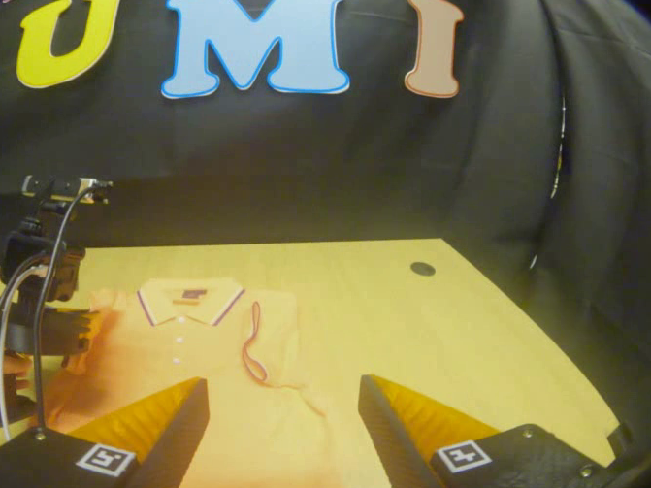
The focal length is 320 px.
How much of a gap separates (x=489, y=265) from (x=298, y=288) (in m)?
0.535

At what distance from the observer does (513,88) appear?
1.802 feet

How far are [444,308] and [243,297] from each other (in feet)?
1.126

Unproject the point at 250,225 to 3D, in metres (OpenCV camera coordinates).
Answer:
(-0.156, -0.045, 0.638)

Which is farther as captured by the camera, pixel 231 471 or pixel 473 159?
pixel 473 159

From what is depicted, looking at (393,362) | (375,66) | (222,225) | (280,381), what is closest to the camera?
(280,381)

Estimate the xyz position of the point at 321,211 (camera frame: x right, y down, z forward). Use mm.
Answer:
(-7, -80, 661)

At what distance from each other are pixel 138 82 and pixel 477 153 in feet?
2.465

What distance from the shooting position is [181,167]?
53.4 centimetres

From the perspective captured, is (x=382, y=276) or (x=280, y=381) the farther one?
(x=382, y=276)

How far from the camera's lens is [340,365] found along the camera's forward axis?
0.371 m

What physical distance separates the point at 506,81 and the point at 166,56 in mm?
739

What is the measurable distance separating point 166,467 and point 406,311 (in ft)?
1.515

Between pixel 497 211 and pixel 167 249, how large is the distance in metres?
0.782

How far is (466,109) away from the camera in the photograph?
604mm

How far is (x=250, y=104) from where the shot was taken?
1.664 ft

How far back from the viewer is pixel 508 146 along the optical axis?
62.1 cm

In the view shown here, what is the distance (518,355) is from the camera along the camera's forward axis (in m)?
0.388

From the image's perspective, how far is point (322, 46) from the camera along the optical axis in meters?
0.472

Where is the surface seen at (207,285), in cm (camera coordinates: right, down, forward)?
(-19.8, 8.0, 49.2)

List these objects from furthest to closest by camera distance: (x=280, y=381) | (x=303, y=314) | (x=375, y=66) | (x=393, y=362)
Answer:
(x=375, y=66) > (x=303, y=314) > (x=393, y=362) > (x=280, y=381)

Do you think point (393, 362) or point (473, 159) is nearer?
point (393, 362)

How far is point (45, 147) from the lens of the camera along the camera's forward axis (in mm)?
410
